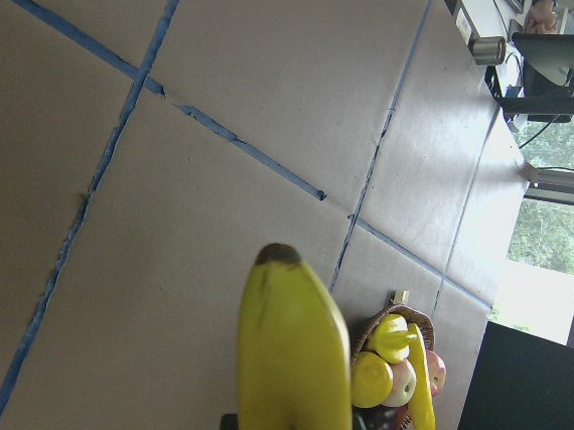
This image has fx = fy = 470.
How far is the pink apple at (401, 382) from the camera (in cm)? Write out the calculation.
Actual span ≈ 7.0 cm
Opposite edges: (396, 406), (407, 360)
Span in the image = √((407 − 396)² + (406 − 360)²) = 47 px
Depth = focal length × actual span / span in the image = 470 × 7.0 / 47 = 70.0 cm
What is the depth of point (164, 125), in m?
0.420
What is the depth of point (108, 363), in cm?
41.7
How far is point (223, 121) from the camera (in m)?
0.469
